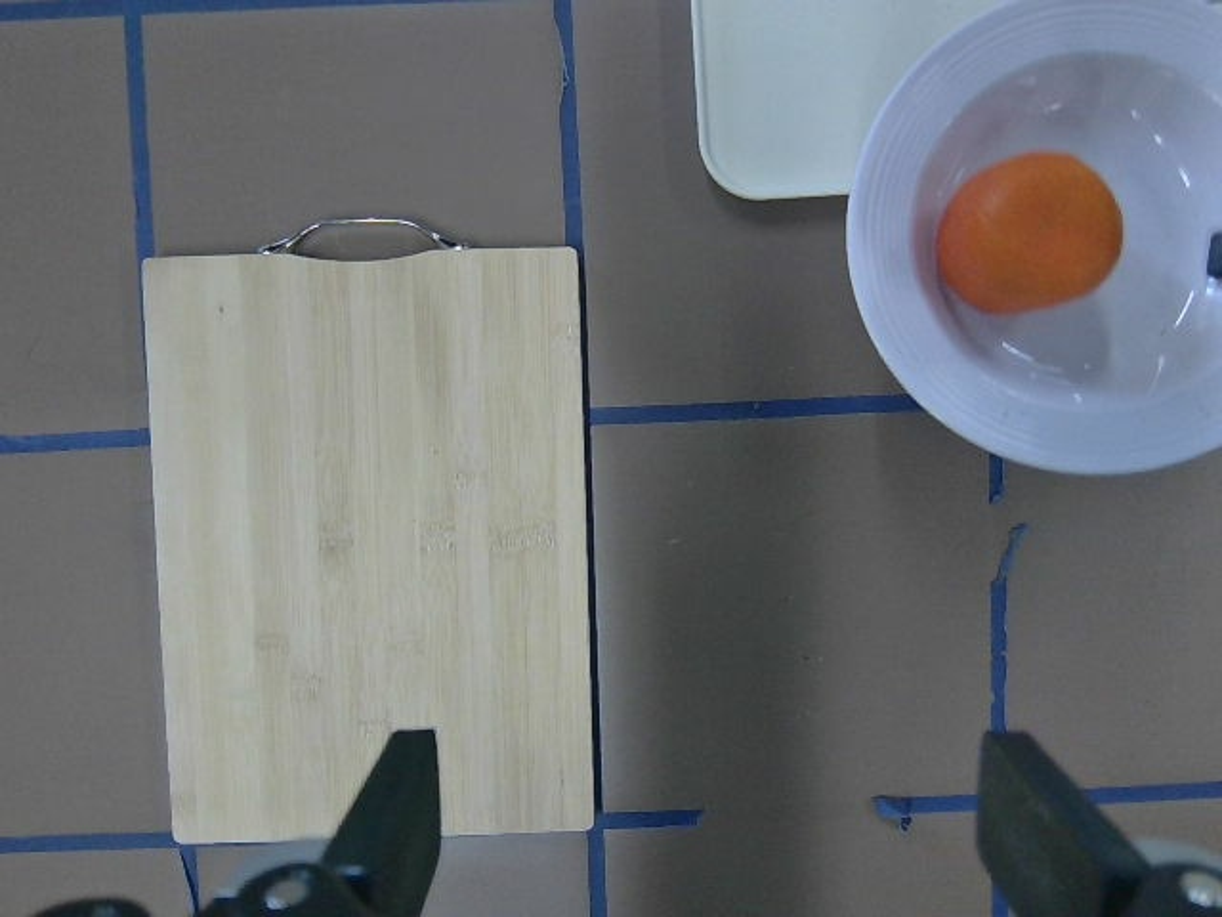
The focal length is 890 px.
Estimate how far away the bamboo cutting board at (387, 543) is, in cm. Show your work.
Real size ≈ 24.0 cm
Edges: (158, 550), (586, 537)
Size in the image = √((586 − 158)² + (550 − 537)²) = 428 px
Depth = focal length × real size / size in the image = 890 × 24.0 / 428 = 49.9 cm
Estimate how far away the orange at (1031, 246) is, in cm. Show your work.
Real size ≈ 7.0 cm
Edges: (1003, 160), (1050, 304)
Size in the image = √((1050 − 1003)² + (304 − 160)²) = 151 px
Depth = focal length × real size / size in the image = 890 × 7.0 / 151 = 41.3 cm
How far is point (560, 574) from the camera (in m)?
0.499
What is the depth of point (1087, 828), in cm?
11.6
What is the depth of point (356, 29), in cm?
49.4
